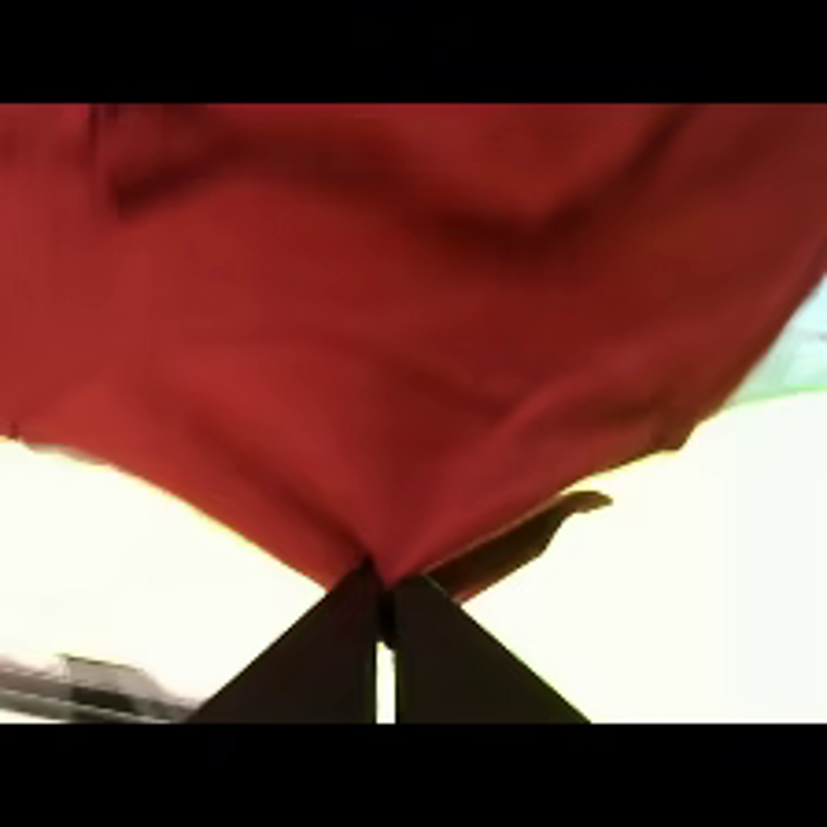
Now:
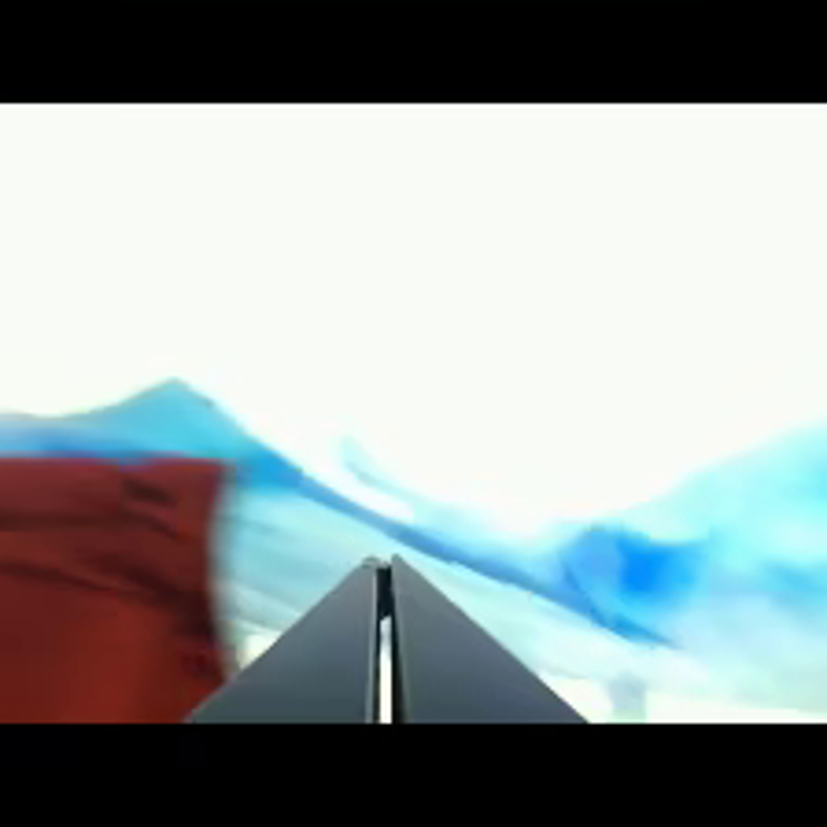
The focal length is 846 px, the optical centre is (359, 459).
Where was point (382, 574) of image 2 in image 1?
on the gripper
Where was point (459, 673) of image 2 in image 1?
on the gripper
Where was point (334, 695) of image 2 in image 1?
on the gripper
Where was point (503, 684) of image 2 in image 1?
on the gripper
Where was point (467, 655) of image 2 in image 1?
on the gripper
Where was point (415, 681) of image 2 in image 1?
on the gripper
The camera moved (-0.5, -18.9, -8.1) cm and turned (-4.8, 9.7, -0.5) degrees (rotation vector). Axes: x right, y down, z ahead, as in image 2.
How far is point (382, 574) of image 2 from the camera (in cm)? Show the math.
In image 1: it moves with the camera, so can't triangulate
Estimated depth ≈ 15.5 cm
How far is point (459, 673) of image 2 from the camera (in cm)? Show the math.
In image 1: it moves with the camera, so can't triangulate
Estimated depth ≈ 11.0 cm
